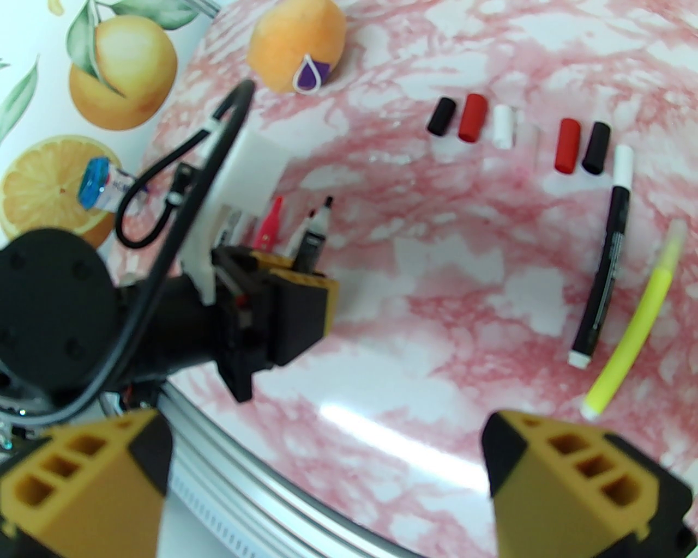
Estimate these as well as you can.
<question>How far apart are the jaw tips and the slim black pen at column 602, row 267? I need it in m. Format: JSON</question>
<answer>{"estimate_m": 0.179}</answer>
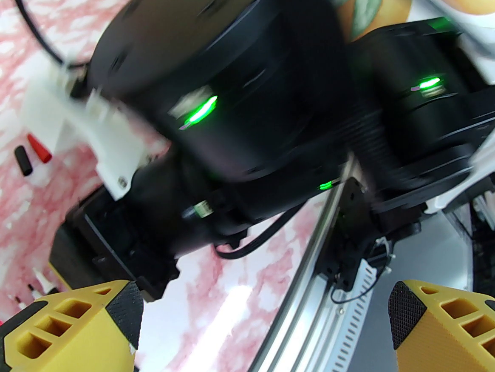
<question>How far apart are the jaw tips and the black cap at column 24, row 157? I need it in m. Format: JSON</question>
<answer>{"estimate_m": 0.269}</answer>
